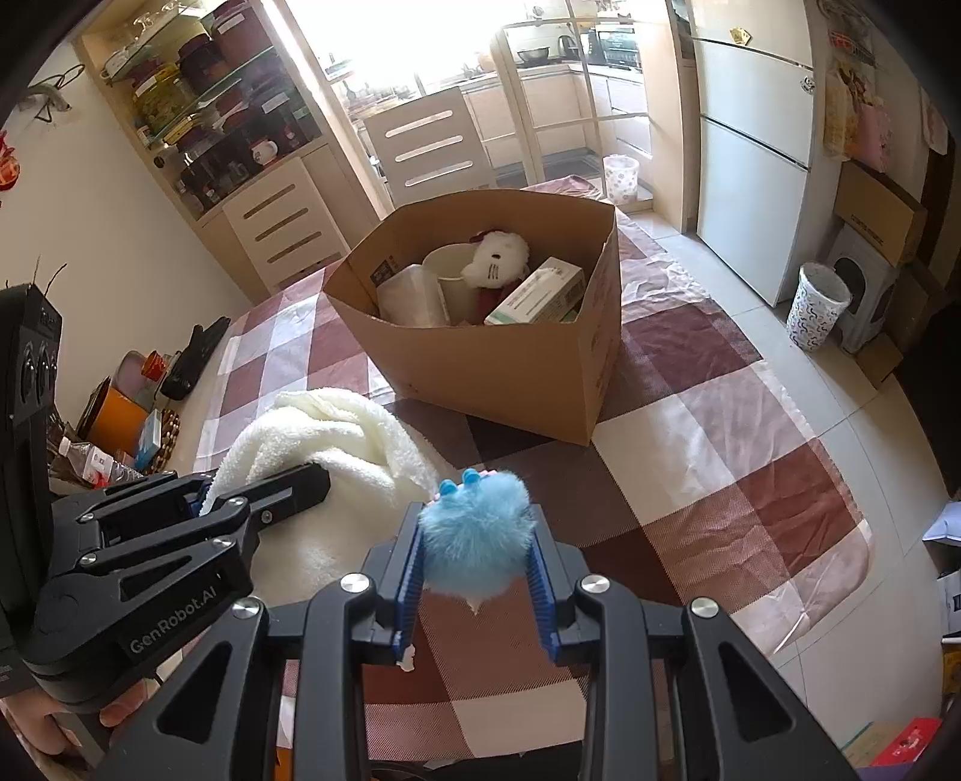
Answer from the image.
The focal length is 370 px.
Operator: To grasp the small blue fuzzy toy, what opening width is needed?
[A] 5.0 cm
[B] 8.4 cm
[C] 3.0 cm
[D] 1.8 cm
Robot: C
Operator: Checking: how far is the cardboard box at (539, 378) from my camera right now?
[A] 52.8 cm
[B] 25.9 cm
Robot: B
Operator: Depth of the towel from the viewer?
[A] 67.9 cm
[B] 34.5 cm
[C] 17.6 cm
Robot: C
